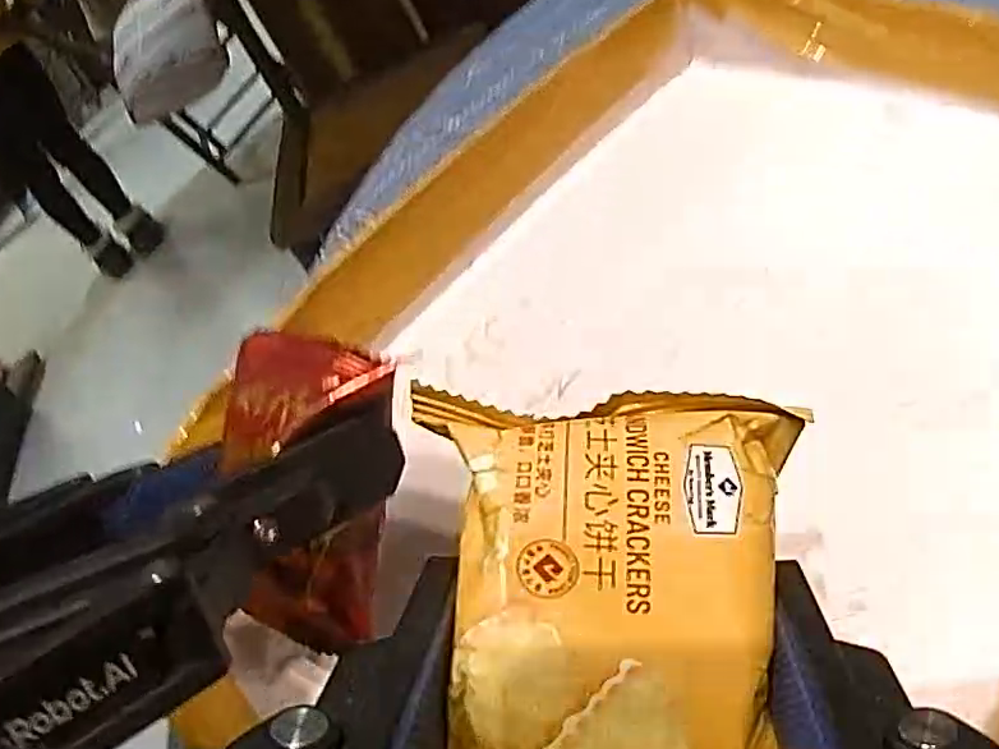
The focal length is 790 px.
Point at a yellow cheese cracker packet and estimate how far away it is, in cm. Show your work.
Location: (617, 624)
Endpoints: (452, 632), (773, 639)
Apparent size = √((773 - 452)² + (639 - 632)²) = 321 px
Real size ≈ 4.4 cm
Depth = focal length × real size / apparent size = 790 × 4.4 / 321 = 10.8 cm
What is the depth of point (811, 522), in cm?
18.8
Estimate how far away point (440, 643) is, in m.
0.100
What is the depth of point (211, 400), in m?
0.227
